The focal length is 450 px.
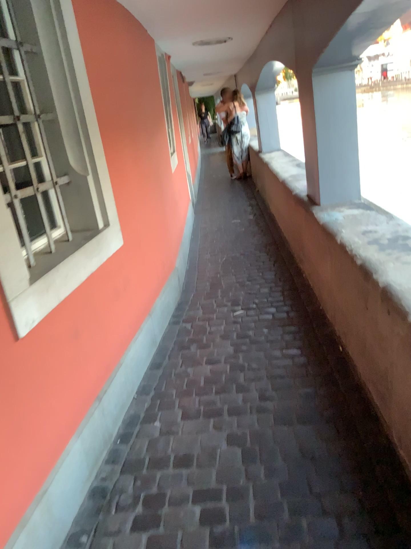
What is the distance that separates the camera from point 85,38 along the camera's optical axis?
2.12 m

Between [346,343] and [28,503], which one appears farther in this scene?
[346,343]

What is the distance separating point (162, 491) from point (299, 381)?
0.87 m

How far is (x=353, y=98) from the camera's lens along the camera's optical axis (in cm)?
291

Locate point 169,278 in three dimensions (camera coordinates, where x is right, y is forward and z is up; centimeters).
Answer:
(-27, 345, -8)

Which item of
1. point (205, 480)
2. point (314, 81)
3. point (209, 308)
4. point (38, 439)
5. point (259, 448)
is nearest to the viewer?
point (38, 439)

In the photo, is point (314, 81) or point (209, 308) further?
point (209, 308)

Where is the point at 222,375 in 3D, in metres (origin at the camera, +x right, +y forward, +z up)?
(0.10, 2.40, -0.57)

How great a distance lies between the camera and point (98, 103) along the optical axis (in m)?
2.23

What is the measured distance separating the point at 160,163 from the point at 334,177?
125cm

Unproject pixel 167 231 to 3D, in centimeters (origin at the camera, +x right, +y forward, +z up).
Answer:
(-29, 355, 29)

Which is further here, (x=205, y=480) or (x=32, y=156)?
(x=32, y=156)

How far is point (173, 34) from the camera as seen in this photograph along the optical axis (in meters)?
3.77

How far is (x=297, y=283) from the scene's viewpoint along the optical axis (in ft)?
11.2

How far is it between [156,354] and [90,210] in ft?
3.23

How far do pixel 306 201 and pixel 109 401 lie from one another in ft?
7.12

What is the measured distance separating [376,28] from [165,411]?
6.91 feet

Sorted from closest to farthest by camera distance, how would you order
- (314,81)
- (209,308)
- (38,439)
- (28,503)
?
(28,503) < (38,439) < (314,81) < (209,308)

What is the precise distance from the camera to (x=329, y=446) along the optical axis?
1818mm

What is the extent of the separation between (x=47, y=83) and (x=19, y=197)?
62 cm

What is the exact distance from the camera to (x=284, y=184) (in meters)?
4.66

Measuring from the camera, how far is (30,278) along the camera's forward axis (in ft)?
5.27

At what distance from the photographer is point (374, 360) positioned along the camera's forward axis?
1914mm
